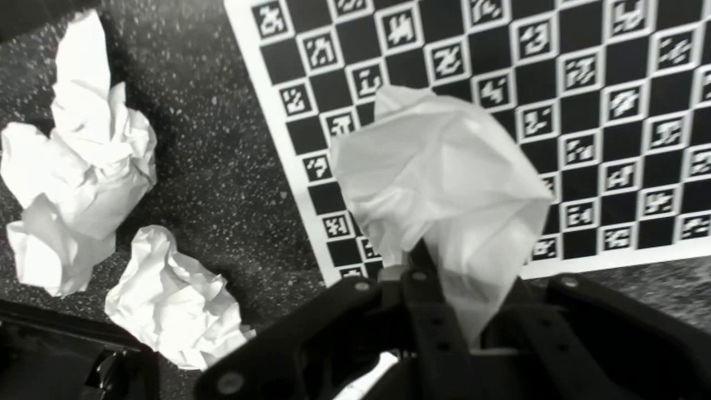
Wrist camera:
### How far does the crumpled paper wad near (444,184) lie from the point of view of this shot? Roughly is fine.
14cm

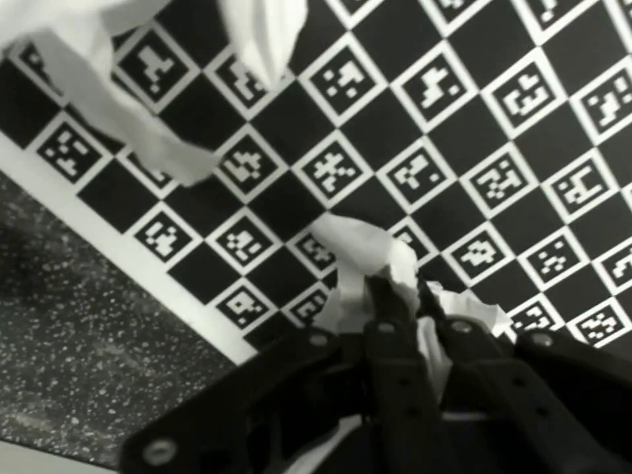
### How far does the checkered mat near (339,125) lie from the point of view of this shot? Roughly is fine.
15cm

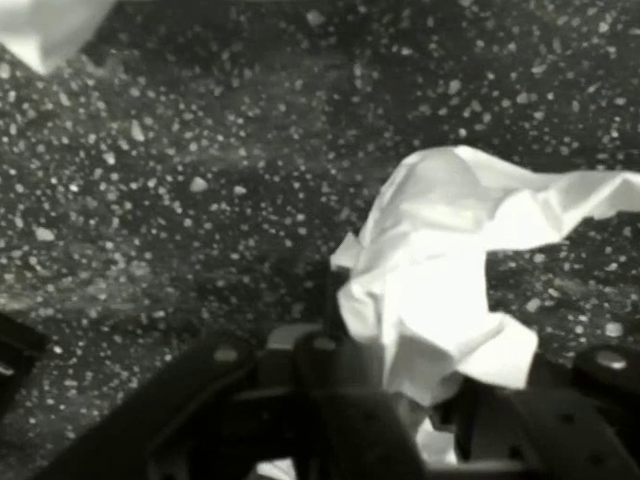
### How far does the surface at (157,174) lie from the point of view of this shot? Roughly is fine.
17cm

